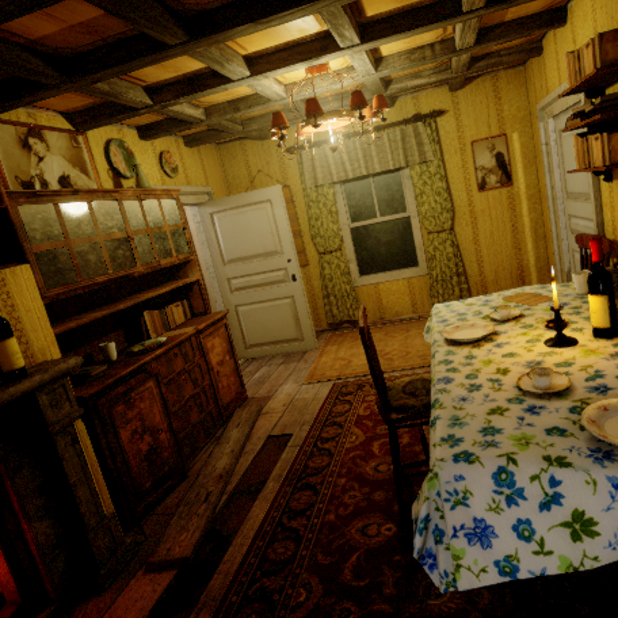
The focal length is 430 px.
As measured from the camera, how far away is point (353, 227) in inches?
234

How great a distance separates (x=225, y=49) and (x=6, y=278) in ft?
6.31

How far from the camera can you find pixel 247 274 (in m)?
5.57

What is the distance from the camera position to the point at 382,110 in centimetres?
354

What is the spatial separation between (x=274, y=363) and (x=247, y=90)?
123 inches

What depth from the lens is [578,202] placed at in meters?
3.92

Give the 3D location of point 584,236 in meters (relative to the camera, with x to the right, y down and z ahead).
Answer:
(2.22, -0.58, 3.26)

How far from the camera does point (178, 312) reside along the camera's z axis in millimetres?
4287

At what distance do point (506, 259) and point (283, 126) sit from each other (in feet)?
11.5

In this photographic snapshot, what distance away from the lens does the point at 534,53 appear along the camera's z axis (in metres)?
4.03

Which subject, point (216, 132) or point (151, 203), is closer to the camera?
point (151, 203)

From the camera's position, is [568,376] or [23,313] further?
[23,313]

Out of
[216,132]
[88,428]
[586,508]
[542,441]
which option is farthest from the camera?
[216,132]

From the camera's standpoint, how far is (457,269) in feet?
18.1

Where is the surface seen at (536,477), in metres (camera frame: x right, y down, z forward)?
(0.68, 0.50, 1.26)

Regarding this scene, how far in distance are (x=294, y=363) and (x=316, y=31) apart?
3547 millimetres

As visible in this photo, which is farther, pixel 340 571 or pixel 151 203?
pixel 151 203

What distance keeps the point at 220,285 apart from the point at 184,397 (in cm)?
230

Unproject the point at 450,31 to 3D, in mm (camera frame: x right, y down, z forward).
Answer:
(1171, -2287, 3361)

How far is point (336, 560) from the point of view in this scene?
2256 mm

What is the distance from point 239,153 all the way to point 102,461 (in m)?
4.46

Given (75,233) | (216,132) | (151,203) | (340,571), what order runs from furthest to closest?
(216,132), (151,203), (75,233), (340,571)

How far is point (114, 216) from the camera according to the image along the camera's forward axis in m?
3.33
